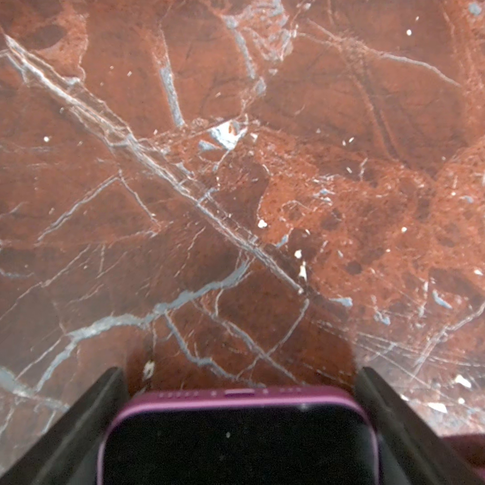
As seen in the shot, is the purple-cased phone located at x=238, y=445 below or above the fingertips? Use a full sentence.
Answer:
In the shot, the purple-cased phone located at x=238, y=445 is below the fingertips.
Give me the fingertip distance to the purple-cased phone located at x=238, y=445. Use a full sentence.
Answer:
The distance separating the purple-cased phone located at x=238, y=445 from the fingertips is 0.019 m.
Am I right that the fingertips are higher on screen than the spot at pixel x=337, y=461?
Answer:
Yes.
